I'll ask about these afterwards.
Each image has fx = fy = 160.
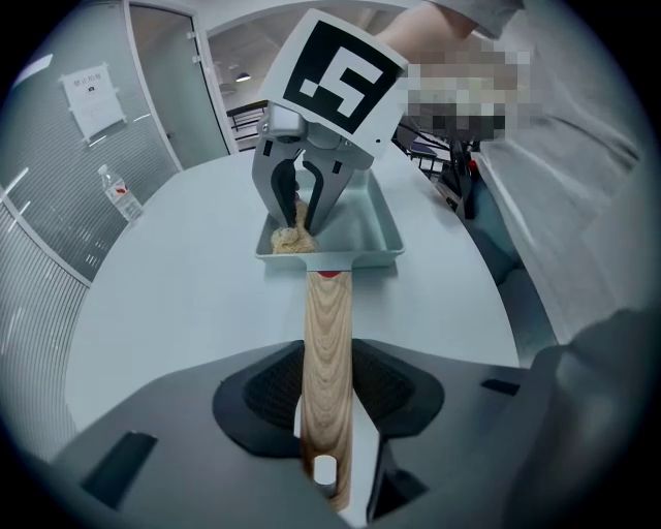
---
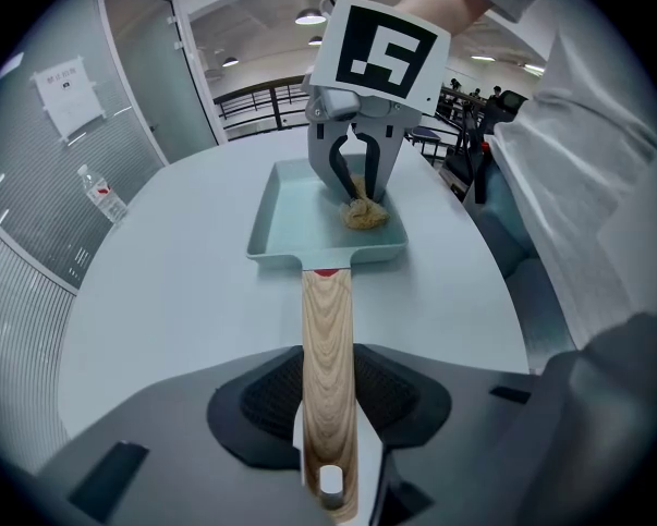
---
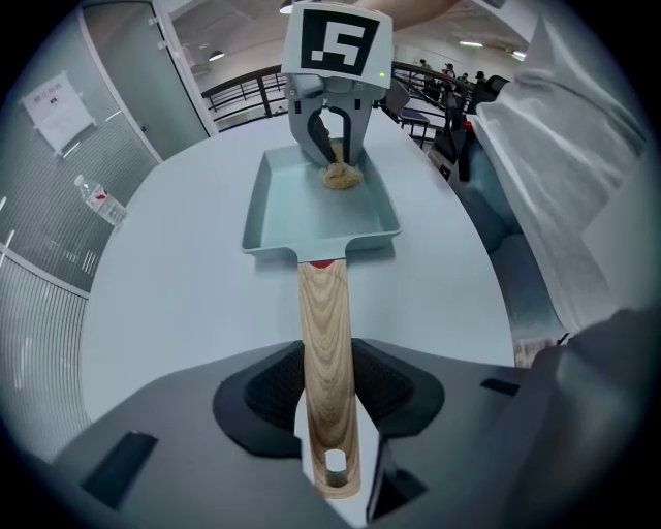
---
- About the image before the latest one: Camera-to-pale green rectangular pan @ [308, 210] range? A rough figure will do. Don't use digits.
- twenty-three centimetres
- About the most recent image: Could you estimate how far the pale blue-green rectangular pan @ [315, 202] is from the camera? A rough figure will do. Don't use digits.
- twenty centimetres
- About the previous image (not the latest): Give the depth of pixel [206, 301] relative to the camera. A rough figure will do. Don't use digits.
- sixteen centimetres
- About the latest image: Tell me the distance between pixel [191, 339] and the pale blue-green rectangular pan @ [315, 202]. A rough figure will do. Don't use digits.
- twenty-three centimetres
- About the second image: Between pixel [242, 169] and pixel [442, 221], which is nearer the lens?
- pixel [442, 221]
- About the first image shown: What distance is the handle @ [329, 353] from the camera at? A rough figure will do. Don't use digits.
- ten centimetres
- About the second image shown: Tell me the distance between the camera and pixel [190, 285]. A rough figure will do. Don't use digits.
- seventeen centimetres
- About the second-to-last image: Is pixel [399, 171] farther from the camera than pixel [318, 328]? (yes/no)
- yes
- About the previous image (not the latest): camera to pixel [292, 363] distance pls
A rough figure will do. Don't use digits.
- eight centimetres
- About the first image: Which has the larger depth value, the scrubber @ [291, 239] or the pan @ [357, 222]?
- the pan
